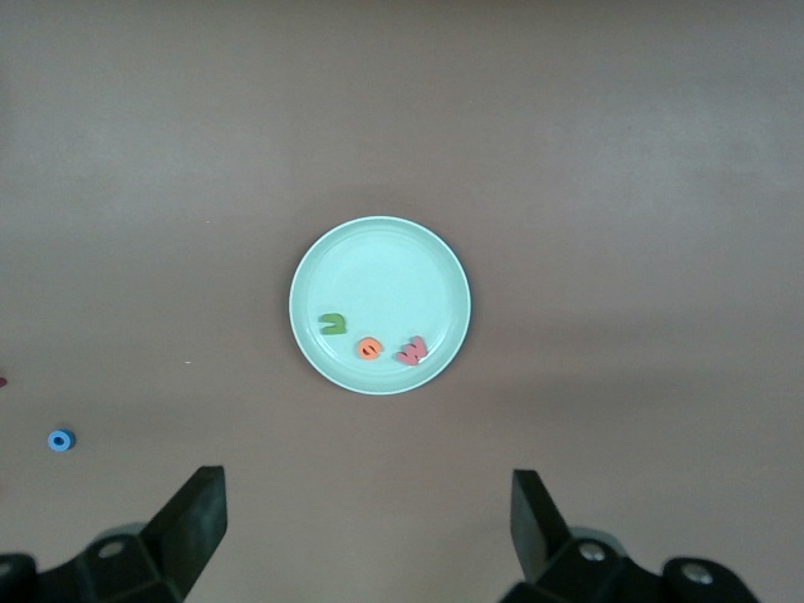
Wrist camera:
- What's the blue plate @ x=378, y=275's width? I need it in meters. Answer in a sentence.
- The blue plate @ x=378, y=275 is roughly 0.199 m across.
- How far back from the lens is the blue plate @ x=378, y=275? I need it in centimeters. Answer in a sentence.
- The z-distance from the camera to the blue plate @ x=378, y=275 is 55.0 cm.
